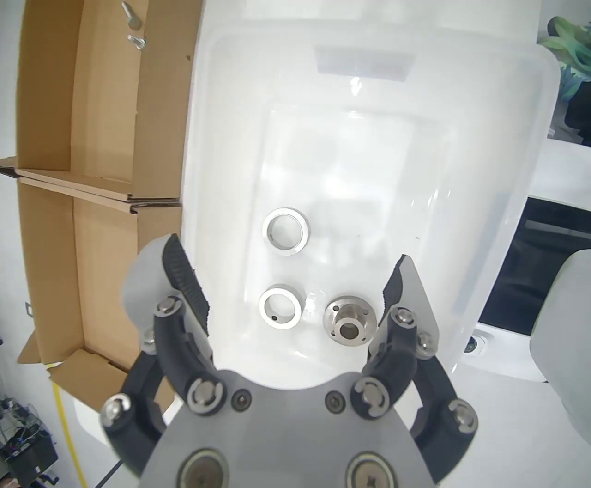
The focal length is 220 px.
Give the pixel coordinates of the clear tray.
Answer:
(508, 194)

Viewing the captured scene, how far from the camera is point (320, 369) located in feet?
0.863

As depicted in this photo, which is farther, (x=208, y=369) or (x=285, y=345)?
(x=285, y=345)

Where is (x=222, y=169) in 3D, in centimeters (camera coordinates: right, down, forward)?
(-7.4, -8.7, 24.7)

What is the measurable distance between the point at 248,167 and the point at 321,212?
0.092m

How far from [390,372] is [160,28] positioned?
0.300 meters

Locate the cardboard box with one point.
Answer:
[46, 101]

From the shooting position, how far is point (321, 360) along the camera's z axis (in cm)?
26.0

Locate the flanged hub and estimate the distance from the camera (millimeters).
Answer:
(349, 325), 223 millimeters

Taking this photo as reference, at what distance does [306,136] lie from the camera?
21.7 centimetres

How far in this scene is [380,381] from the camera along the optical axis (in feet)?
0.212

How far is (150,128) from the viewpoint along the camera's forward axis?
7.99 inches

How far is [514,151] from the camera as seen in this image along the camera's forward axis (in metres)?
0.174

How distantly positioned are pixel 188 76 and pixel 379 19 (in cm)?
19.5

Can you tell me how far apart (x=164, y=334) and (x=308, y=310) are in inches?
7.73

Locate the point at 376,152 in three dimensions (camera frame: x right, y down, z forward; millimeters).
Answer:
(83, -88, 203)

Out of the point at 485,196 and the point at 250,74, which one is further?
the point at 250,74

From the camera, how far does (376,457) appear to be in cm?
4.8

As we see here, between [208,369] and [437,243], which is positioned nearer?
[208,369]

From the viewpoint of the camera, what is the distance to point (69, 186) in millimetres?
225
